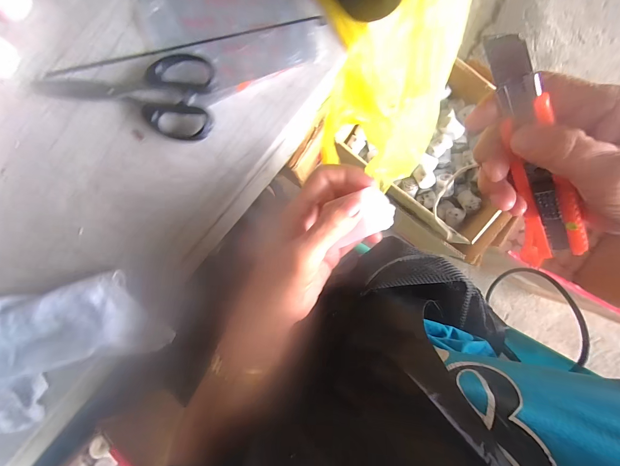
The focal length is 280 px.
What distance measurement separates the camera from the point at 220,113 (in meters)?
0.233

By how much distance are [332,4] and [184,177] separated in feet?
0.623

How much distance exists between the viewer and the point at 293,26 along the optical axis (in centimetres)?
22.9

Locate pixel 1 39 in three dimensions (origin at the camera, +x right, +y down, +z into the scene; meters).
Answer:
(-0.272, -0.170, 0.243)

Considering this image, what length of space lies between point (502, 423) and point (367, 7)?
1.011ft

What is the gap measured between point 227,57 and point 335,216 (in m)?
0.167

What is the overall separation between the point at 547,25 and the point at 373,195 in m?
1.220

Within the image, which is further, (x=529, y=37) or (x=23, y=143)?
(x=529, y=37)

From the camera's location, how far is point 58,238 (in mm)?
250

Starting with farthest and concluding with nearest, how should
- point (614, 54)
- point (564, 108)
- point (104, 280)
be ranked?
1. point (614, 54)
2. point (104, 280)
3. point (564, 108)

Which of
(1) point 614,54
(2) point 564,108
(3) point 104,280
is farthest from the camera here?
(1) point 614,54

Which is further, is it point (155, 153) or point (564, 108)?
point (155, 153)

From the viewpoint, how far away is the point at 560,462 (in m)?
0.139

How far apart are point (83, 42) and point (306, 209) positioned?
257 millimetres

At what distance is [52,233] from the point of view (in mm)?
251

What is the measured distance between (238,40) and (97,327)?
266 millimetres

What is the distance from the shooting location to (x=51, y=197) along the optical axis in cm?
25.0

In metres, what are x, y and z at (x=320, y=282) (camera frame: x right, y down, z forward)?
(0.009, 0.041, 0.231)

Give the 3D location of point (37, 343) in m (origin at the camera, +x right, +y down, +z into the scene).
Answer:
(-0.237, 0.096, 0.239)

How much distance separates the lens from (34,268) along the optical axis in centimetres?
25.7

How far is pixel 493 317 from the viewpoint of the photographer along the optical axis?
0.352 m

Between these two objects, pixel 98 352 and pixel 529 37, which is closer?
pixel 98 352

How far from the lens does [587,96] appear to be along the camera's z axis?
0.149 m
